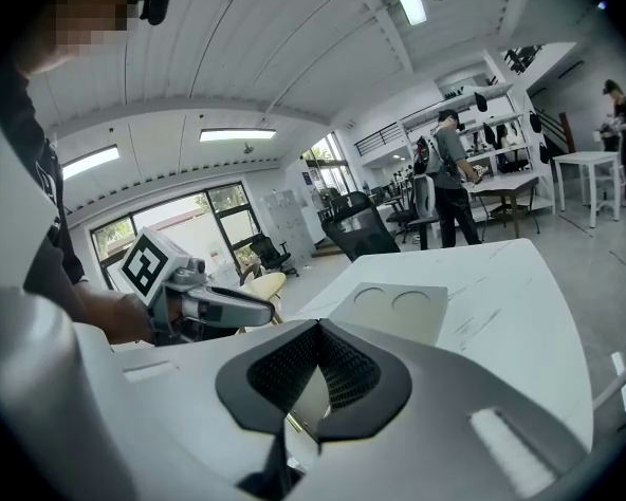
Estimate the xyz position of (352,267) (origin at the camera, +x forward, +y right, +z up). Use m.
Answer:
(0.705, 0.179, -0.080)

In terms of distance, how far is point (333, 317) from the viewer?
37.1 cm

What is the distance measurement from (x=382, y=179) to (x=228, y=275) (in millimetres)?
5868

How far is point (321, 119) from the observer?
275.7 centimetres

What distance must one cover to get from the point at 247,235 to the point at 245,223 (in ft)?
0.991

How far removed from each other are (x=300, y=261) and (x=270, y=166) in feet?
8.996

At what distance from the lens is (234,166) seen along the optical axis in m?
3.316

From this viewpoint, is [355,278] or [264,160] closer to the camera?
[355,278]

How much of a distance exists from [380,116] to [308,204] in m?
5.149

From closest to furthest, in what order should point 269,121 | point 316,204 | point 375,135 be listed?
point 269,121, point 316,204, point 375,135

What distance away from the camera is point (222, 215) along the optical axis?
3430 mm

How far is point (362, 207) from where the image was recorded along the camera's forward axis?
1.152 metres

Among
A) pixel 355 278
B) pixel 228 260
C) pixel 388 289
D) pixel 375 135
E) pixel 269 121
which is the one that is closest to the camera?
pixel 388 289

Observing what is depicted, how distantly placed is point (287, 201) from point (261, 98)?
2.345 meters

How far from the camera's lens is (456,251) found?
1.428ft

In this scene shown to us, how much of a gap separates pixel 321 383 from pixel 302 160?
219.89 inches

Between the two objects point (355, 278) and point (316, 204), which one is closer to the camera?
point (355, 278)

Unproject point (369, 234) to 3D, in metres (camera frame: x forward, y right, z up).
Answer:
(1.146, 0.425, 0.122)

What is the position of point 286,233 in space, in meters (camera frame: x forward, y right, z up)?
(3.723, -0.639, 0.411)

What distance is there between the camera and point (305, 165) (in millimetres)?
4834

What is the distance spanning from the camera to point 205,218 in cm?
316.4

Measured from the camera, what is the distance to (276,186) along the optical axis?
4.244m

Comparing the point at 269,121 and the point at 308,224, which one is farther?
the point at 308,224
